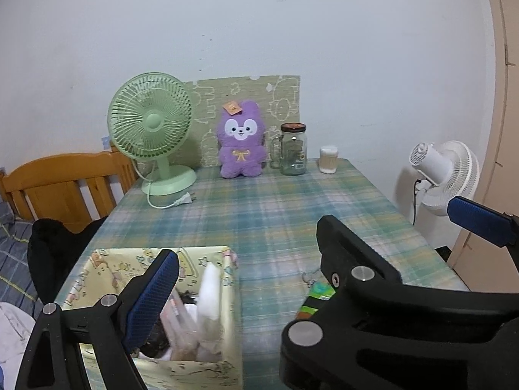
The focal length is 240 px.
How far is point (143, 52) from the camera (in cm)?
57.0
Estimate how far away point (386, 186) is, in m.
0.874
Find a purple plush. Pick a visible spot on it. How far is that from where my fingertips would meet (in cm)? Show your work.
Where the fingertips would meet: pixel (263, 248), depth ≈ 13.1 cm
Purple plush: pixel (243, 153), depth ≈ 64.8 cm
Ahead = object depth − fingertip depth = 64.8 − 13.1 = 51.7 cm
Right of the fingertips ≈ -5.7 cm
Down from the fingertips ≈ -12.8 cm
Distance = √(ahead² + right² + down²) = √(51.7² + (-5.7)² + (-12.8)²) = 53.6 cm
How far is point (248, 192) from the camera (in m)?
0.597
